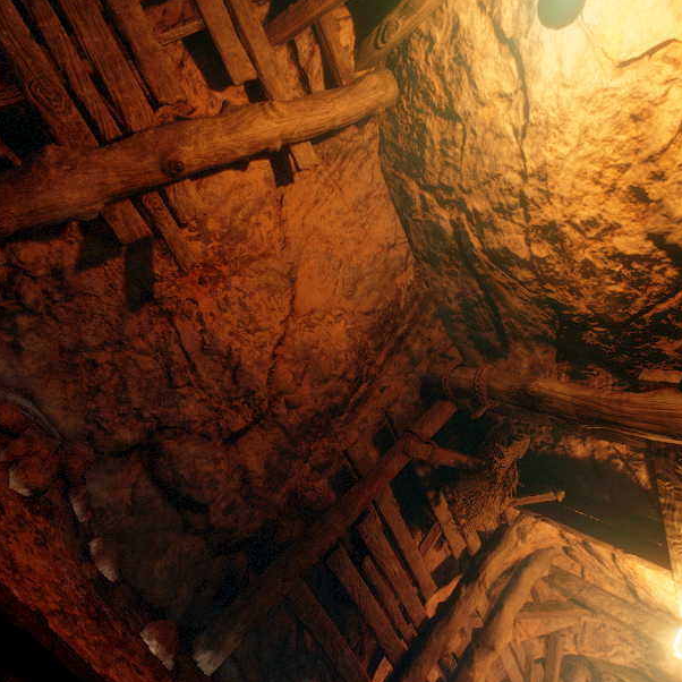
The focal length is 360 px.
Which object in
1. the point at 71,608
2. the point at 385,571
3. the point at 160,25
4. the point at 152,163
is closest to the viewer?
the point at 71,608

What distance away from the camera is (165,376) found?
3.48 meters

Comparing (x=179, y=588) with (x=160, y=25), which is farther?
(x=179, y=588)

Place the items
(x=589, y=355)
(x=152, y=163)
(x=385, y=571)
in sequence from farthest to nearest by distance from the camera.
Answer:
(x=385, y=571) > (x=589, y=355) > (x=152, y=163)

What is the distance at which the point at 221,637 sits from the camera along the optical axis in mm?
3118

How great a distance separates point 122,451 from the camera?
3278 mm

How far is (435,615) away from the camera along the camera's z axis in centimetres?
490

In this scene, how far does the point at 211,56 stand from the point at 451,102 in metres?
2.28

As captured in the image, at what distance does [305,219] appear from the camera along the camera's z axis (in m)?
4.23

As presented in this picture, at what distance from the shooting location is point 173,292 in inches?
134

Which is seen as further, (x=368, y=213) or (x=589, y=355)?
(x=368, y=213)

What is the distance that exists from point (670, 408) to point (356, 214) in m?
3.65

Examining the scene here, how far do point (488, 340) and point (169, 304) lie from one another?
12.8ft

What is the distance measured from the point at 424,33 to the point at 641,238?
2.65 meters

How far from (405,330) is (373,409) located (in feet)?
3.86

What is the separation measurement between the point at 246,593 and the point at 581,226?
4.50m

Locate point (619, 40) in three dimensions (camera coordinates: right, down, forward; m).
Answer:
(1.93, -2.09, 2.53)

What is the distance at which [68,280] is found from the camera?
2.86 metres

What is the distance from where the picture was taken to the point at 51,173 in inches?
90.0

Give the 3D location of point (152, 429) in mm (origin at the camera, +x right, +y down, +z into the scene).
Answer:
(-1799, 848, 3451)

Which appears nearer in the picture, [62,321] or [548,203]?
[62,321]

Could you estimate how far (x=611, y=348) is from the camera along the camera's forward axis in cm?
352

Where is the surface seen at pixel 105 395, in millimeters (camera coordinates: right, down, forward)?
(-2091, 488, 3217)
